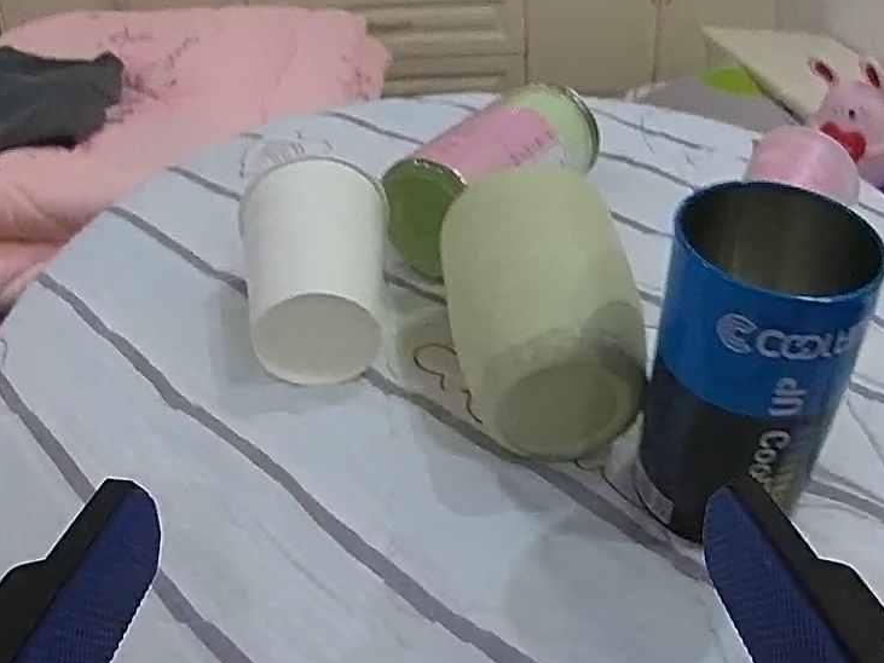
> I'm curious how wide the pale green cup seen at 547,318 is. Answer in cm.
6.8
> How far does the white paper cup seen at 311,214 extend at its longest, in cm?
10.1
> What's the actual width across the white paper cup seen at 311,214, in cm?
5.6
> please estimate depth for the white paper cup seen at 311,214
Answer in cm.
30.9
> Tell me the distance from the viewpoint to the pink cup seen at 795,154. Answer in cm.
35.3
